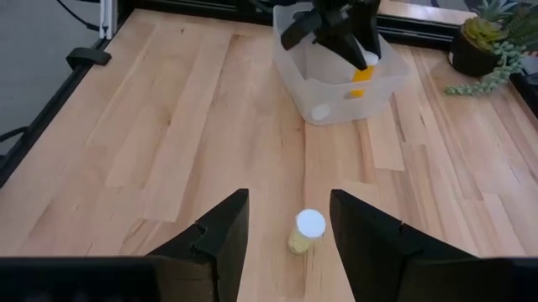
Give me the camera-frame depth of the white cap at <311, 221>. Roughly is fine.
Approx. 24cm.
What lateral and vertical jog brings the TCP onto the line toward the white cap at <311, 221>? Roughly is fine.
Right 3cm, down 9cm.
